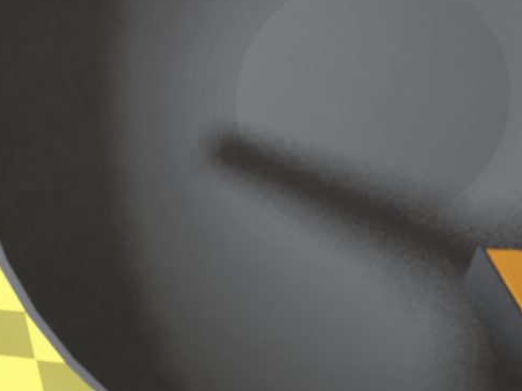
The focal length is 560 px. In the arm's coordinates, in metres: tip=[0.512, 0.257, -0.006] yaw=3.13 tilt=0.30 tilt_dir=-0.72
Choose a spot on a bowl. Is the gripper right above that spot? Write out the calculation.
Bowl: at (311, 138)
Where the gripper would land: (251, 140)
Offset right in the image ≈ 0.017 m
Offset up in the image ≈ 0.003 m
Image right, in the arm's axes = (cos(yaw), sin(yaw)) = (cos(3.13), sin(3.13)) = (-1.000, 0.012)
Image up, in the arm's axes = (-sin(yaw), cos(yaw)) = (-0.012, -1.000)
Move = offset right × image right + offset up × image up = 0.017 × (-1.000, 0.012) + 0.003 × (-0.012, -1.000) = (-0.017, -0.003) m
Goal = tip + move = (0.512, 0.257) + (-0.017, -0.003) = (0.495, 0.254) m
Distance to move = √((-0.017)² + (-0.003)²) = 0.017 m
Lined up (within 0.02 m)? 0.017 < 0.02, so yes
